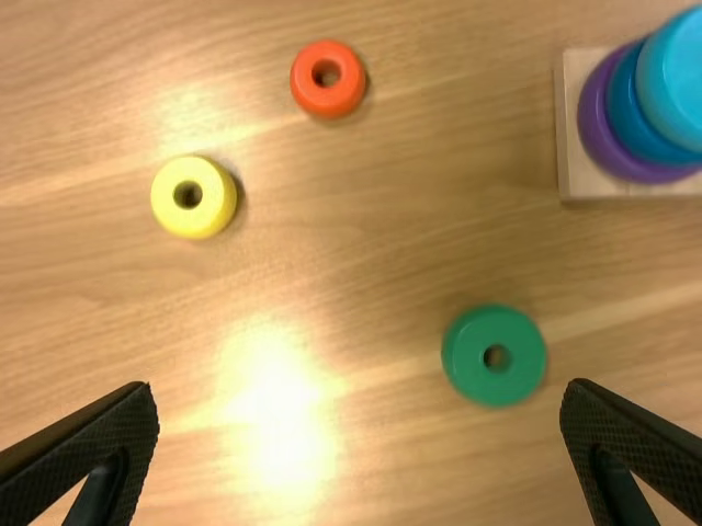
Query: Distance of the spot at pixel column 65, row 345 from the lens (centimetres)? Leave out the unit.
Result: 26.3
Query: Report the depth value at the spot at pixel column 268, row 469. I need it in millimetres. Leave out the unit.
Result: 258
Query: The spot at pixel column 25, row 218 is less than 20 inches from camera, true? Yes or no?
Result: yes
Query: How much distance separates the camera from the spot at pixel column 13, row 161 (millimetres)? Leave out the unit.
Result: 266
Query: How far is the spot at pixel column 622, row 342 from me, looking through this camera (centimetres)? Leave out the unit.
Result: 25.4
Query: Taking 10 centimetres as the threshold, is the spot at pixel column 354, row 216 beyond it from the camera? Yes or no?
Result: yes
